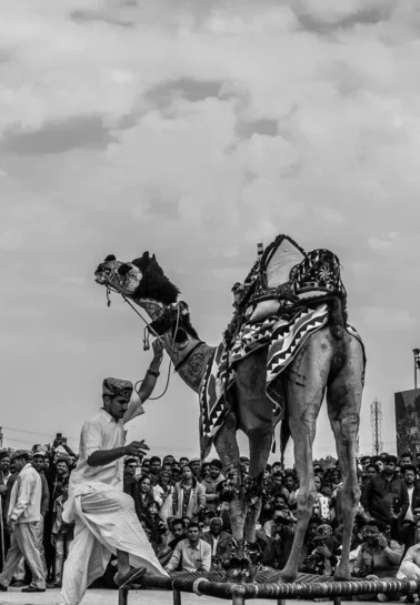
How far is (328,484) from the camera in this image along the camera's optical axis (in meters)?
17.5

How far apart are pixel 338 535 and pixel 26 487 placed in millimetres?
4786

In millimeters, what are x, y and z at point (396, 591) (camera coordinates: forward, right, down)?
(7951, 1488, 2309)

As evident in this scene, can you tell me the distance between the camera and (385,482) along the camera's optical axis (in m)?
15.9

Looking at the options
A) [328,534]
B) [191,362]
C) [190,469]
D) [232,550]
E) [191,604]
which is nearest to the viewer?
[232,550]

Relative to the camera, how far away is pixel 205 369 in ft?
33.0

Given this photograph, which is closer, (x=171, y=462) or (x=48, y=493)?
(x=48, y=493)

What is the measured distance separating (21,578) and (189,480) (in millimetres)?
3393

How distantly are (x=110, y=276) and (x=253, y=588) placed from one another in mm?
4425

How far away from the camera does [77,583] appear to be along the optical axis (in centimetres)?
864

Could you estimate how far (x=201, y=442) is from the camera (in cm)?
924

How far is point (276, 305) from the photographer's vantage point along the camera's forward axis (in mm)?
8886

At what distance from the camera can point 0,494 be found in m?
16.3

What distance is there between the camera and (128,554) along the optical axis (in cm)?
871

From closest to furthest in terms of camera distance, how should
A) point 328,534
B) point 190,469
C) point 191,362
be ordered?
1. point 191,362
2. point 328,534
3. point 190,469

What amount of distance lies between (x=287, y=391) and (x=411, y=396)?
29.2m

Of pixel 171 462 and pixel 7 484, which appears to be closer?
pixel 7 484

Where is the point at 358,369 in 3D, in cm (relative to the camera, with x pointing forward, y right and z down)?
(842, 125, 56)

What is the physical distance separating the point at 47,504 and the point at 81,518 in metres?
7.68

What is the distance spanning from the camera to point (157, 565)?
28.5 ft

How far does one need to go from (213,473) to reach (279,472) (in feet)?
4.22

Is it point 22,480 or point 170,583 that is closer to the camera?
point 170,583

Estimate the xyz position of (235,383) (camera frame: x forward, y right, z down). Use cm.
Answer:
(902, 23, 73)
